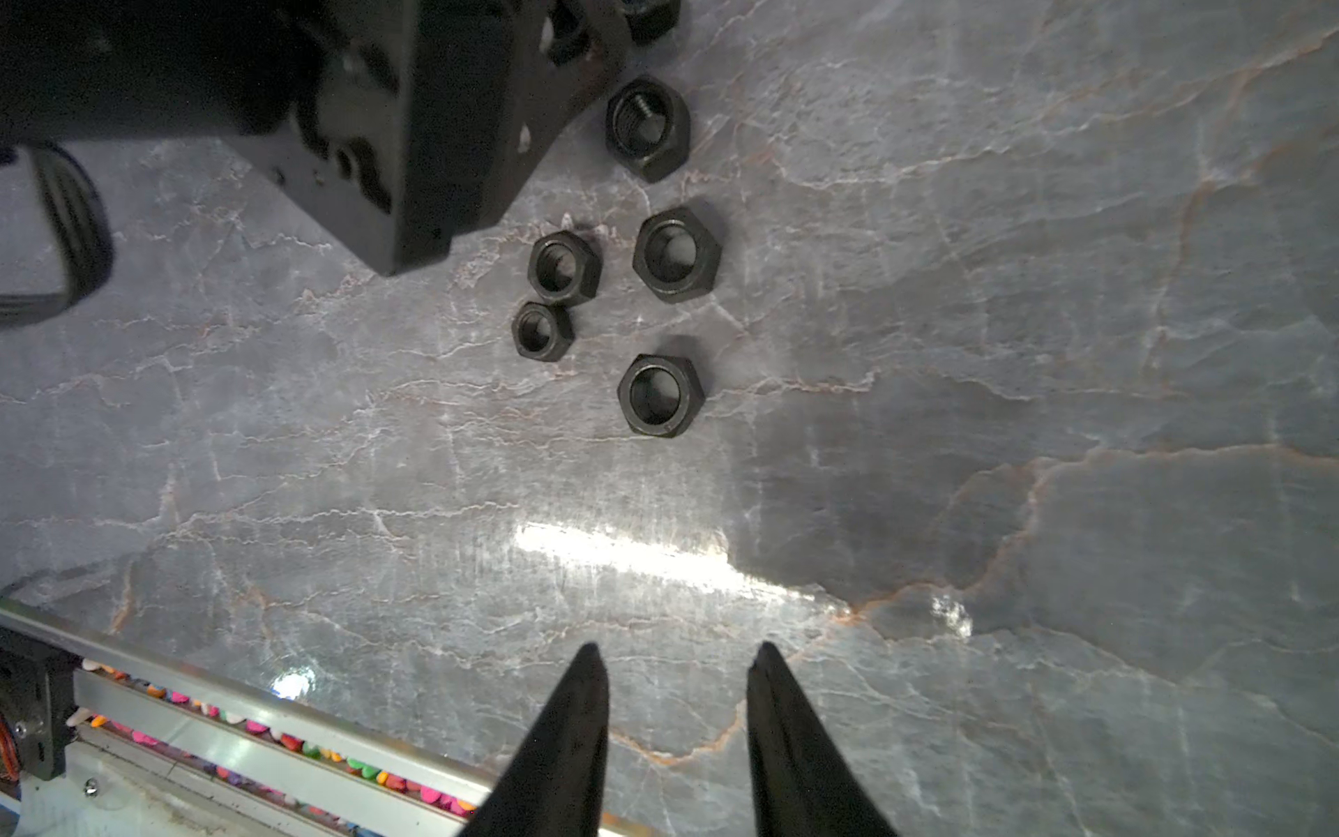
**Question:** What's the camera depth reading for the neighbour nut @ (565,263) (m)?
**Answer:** around 0.160 m

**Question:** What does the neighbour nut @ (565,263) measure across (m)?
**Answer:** around 0.023 m

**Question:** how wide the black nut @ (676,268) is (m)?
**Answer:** around 0.027 m

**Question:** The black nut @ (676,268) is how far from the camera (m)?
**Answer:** around 0.149 m

